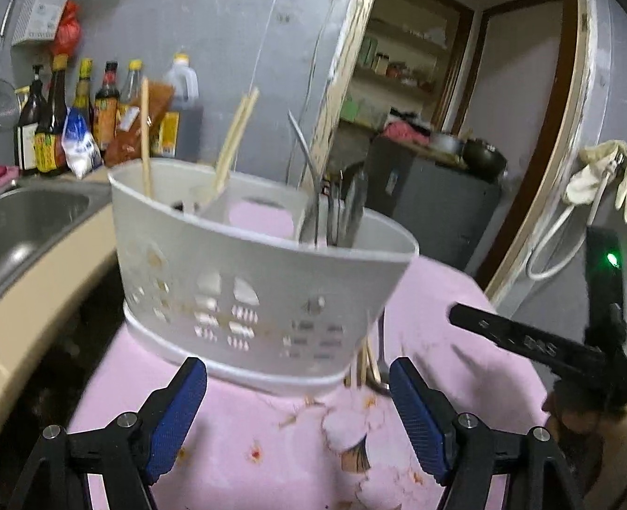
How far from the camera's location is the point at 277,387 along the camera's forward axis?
0.182 m

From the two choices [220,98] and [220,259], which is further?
[220,98]

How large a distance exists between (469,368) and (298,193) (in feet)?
0.822

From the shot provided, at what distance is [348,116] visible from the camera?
1.594 meters

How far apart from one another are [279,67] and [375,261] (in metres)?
0.571

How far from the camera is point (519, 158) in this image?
0.922 m

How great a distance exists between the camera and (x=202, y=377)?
0.323 feet

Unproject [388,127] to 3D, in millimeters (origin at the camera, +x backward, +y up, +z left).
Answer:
(-1550, 764, -448)

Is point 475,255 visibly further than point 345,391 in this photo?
Yes

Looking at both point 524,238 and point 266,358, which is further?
point 524,238

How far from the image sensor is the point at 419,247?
114.3cm

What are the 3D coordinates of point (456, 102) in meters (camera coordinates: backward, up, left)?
(-1.500, 1.004, -0.928)

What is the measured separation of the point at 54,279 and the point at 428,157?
110.0cm

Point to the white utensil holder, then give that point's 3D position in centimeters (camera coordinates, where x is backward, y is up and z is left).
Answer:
(256, 293), at (-14.4, -2.0, 2.9)

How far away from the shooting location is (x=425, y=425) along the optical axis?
0.232ft

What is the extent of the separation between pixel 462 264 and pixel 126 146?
132.3 cm

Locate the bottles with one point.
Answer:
(53, 116)

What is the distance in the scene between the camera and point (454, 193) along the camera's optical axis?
1031 millimetres

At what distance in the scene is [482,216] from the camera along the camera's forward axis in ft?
3.587
